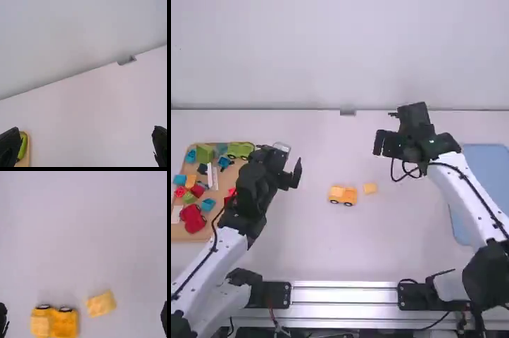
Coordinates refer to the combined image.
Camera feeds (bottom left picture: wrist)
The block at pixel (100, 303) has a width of 0.036 meters.
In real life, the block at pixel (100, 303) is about 0.053 meters long.
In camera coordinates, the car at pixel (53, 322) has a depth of 0.303 meters.
